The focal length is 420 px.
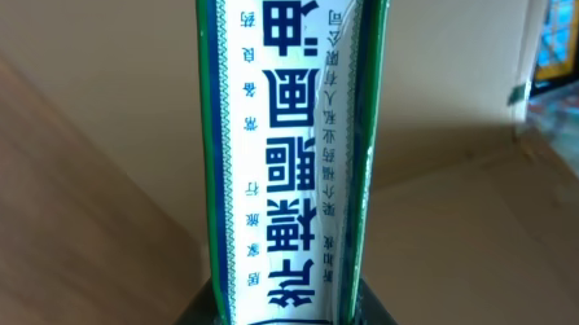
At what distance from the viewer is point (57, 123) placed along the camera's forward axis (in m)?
0.626

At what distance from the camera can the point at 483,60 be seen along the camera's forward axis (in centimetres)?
70.3

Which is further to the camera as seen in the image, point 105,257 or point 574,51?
point 574,51

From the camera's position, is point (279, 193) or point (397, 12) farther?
point (397, 12)

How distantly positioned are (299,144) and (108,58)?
1.971ft

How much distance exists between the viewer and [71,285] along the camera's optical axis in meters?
0.551

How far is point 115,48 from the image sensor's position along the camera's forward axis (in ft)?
1.900

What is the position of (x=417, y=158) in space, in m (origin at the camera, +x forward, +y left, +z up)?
(0.858, -0.262, 0.009)

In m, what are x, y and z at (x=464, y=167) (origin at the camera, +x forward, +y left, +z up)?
(0.851, -0.354, -0.010)

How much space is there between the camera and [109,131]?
2.265 ft

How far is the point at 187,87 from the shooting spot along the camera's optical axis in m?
0.651

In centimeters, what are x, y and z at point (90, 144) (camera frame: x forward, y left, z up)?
(69.1, 32.9, 3.0)

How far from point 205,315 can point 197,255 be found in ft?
3.027

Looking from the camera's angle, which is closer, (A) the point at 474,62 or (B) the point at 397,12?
(B) the point at 397,12

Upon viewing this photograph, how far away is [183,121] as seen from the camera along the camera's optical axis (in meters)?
0.704

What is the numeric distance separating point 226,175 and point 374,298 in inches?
1.44

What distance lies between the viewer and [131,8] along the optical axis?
0.539 meters

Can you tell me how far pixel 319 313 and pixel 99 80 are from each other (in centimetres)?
62.9

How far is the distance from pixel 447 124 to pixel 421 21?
254 millimetres

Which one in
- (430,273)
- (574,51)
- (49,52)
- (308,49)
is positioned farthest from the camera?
(574,51)

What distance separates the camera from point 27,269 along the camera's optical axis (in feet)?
1.612

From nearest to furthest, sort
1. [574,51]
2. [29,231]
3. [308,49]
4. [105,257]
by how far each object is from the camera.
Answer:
[308,49], [29,231], [105,257], [574,51]

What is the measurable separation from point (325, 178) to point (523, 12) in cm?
72.2
